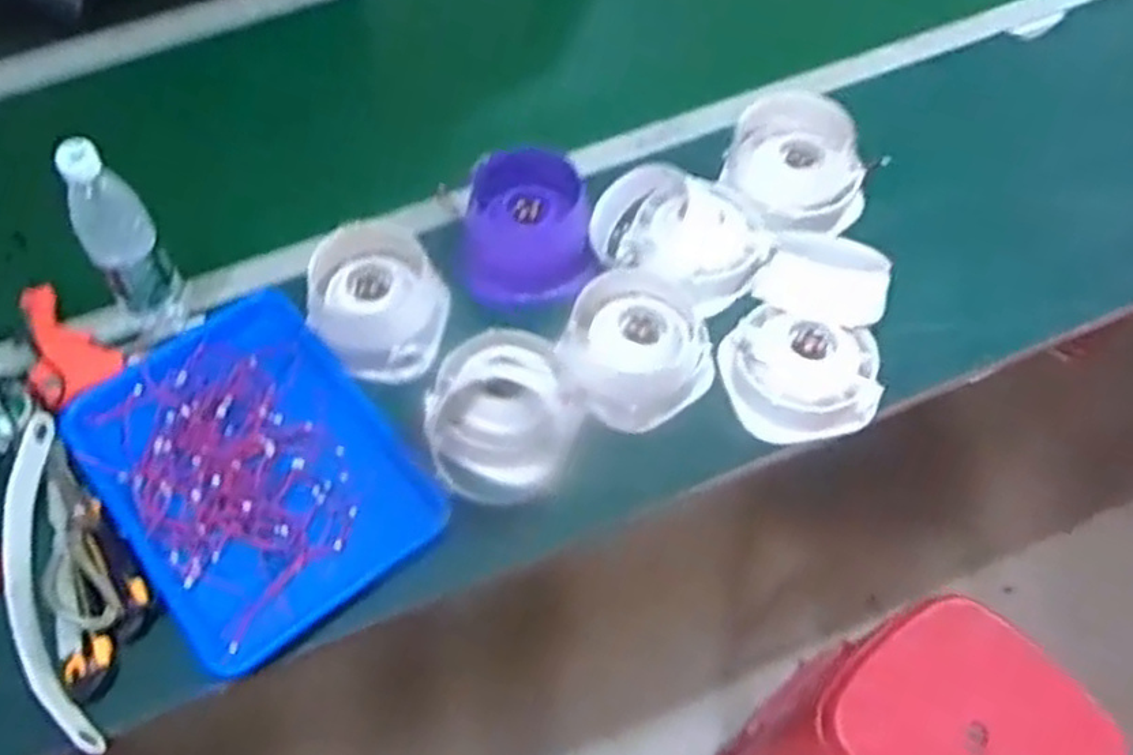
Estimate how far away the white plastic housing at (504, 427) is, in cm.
90.8
